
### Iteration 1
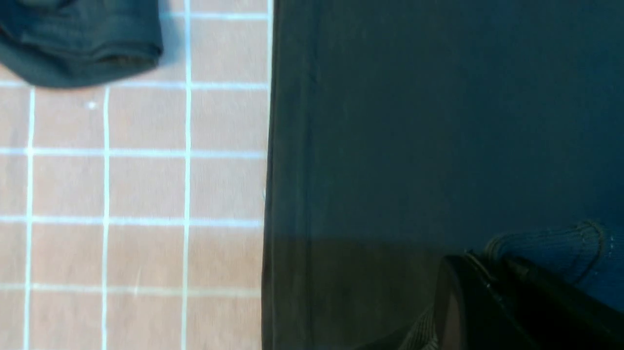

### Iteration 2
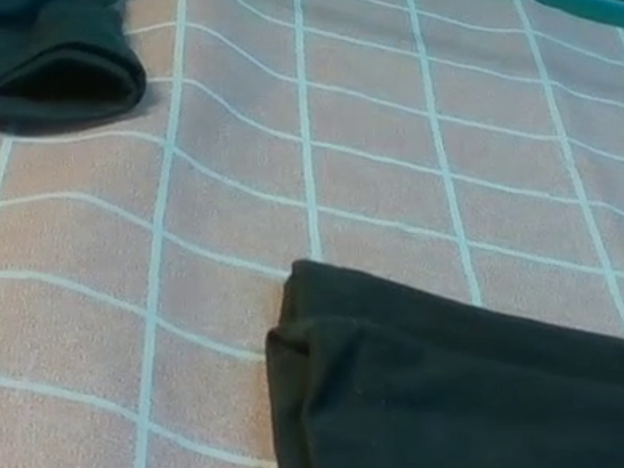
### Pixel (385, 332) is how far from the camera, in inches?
15.0 inches

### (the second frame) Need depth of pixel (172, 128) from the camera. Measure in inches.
17.5 inches

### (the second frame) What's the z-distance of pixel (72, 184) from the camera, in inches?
15.9 inches

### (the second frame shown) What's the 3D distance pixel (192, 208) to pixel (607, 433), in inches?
5.2 inches

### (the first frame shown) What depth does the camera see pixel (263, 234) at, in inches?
9.8 inches

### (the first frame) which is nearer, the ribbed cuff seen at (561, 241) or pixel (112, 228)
The ribbed cuff seen at (561, 241)

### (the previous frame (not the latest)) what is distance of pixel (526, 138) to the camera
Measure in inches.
9.4 inches

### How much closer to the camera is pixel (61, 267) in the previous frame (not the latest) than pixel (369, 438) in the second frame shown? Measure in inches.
3.6 inches

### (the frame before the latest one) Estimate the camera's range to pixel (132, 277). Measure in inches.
9.9 inches

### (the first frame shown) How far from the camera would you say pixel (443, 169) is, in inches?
9.5 inches

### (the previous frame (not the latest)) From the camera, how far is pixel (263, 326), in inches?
9.8 inches

